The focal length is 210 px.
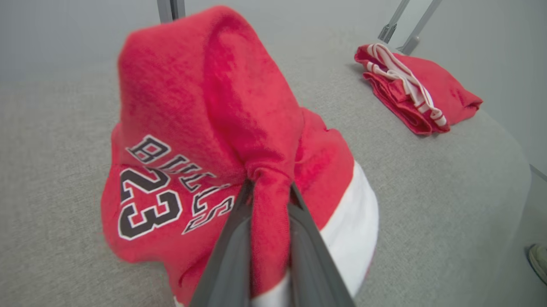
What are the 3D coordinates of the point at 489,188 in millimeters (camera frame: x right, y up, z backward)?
(290, -47, -271)

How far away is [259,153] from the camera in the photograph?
3.45 inches

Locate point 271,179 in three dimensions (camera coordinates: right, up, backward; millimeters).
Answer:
(-1, -10, -82)

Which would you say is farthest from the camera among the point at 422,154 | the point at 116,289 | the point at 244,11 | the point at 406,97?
the point at 244,11

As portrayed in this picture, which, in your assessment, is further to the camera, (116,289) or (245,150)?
(116,289)

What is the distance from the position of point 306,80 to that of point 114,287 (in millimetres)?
300

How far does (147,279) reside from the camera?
13.1 cm

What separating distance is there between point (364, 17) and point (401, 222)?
3.276ft

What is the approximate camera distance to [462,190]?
0.833 ft

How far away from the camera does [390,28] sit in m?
1.042

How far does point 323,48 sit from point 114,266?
43.0 centimetres

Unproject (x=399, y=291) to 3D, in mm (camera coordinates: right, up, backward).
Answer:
(105, -116, -168)

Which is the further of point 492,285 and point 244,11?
point 244,11

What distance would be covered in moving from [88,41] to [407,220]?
664 millimetres

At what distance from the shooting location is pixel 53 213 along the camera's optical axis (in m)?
0.141

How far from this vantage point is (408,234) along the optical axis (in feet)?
0.649

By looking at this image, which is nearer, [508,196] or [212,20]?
[212,20]

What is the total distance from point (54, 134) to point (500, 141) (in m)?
0.606

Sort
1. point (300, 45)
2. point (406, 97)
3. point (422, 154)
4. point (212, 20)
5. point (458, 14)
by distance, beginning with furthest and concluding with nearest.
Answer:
point (458, 14) > point (300, 45) > point (406, 97) > point (422, 154) > point (212, 20)

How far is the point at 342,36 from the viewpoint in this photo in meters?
0.473

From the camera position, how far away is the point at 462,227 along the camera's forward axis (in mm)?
224

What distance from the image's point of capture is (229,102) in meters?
0.083

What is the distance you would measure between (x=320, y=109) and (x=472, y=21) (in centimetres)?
91.3
